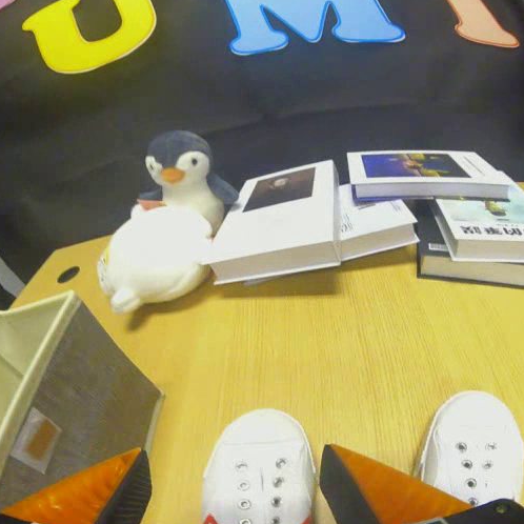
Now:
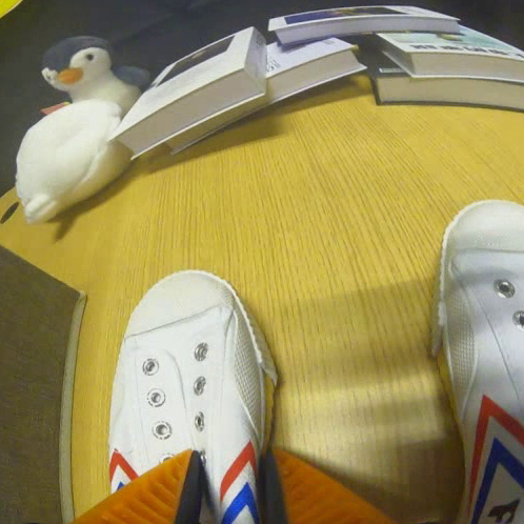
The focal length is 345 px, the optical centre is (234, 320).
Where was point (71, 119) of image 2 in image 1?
[168, 227]
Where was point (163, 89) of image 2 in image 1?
[251, 224]
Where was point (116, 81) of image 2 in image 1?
[208, 192]
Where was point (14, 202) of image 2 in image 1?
[77, 268]
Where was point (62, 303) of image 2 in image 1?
[150, 399]
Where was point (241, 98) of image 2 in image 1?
[318, 262]
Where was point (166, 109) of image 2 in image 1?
[256, 256]
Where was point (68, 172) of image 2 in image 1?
[160, 280]
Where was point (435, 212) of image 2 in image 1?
[436, 388]
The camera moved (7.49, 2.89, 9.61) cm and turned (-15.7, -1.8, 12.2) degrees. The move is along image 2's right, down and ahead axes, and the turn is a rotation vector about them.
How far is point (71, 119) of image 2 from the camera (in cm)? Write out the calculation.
Same point in image 1: (168, 227)
Lens distortion: too large to triangulate
Depth ≈ 29.4 cm
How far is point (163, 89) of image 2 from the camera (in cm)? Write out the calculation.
Same point in image 1: (251, 224)
Lens distortion: too large to triangulate
Depth ≈ 29.1 cm
